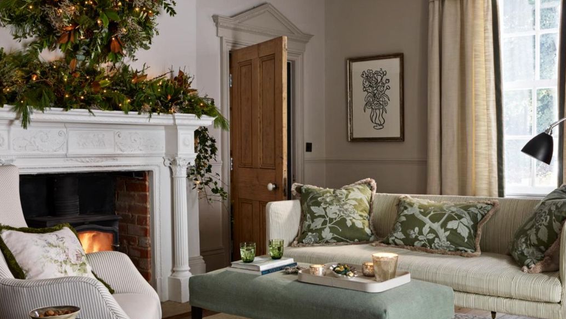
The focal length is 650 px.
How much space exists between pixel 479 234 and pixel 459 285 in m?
0.48

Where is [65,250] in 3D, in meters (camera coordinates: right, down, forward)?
(-0.96, 0.40, 2.90)

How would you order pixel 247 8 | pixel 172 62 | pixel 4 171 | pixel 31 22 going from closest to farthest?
pixel 4 171 < pixel 31 22 < pixel 172 62 < pixel 247 8

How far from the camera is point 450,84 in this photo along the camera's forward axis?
18.7 feet

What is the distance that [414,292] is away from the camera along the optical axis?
9.57 ft

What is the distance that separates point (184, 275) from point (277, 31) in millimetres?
2594

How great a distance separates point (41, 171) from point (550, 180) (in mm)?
3925

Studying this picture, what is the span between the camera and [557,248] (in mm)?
3342

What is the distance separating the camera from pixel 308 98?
6502 millimetres

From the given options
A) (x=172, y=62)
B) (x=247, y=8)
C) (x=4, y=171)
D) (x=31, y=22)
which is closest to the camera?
(x=4, y=171)

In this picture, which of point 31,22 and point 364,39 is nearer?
point 31,22

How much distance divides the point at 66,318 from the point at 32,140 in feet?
6.11

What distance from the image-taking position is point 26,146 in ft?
12.3

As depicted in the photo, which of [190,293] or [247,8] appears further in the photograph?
[247,8]

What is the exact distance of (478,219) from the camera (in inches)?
152

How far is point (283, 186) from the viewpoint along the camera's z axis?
4.91 metres

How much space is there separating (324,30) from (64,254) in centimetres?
442

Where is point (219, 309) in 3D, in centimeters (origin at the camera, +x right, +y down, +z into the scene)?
(-32, 76, 332)

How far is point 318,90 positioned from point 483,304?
3.62 meters

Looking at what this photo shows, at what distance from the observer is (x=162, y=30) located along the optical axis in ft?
15.4

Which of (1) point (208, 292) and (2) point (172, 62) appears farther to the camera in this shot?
(2) point (172, 62)

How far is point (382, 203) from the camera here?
4.50 metres

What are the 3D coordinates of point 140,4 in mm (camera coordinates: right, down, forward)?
(-956, -1043, 4414)
